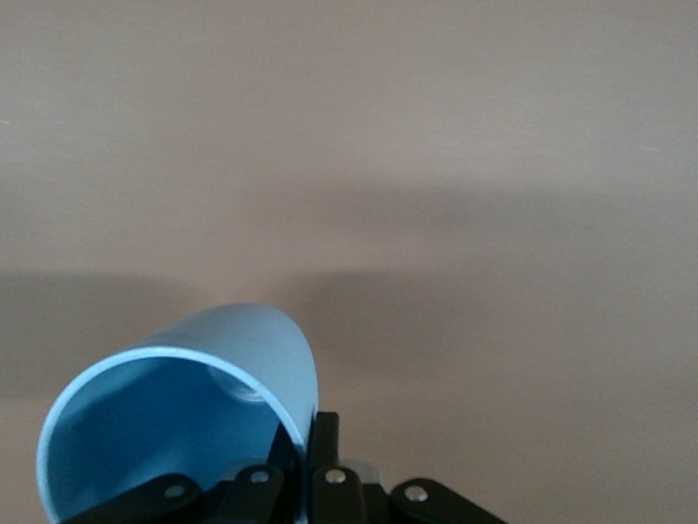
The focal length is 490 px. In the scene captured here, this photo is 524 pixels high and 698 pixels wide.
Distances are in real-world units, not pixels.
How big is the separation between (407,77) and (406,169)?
5.9 cm

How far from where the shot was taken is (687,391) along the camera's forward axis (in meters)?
0.425

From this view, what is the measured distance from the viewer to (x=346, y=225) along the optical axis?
0.329 metres

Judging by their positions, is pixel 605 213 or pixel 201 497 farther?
pixel 605 213

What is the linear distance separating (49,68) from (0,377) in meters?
0.191

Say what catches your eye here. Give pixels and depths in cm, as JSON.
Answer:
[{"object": "cup", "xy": [179, 429], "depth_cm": 18.6}]

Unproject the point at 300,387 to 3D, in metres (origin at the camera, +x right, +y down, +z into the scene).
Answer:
(-0.015, 0.040, 0.151)

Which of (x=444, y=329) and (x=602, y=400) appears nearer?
(x=444, y=329)

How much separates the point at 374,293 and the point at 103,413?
21.4cm

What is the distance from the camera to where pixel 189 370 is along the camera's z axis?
0.209m

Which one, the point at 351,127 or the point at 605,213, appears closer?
the point at 351,127

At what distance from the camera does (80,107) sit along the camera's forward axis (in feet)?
0.919

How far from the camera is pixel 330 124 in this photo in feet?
1.029

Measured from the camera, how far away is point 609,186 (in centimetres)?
36.8

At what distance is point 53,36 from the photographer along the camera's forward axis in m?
0.271

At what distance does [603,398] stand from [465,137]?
250mm

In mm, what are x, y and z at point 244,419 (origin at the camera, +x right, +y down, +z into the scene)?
(-47, 71, 216)

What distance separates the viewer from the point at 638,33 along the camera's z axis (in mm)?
349
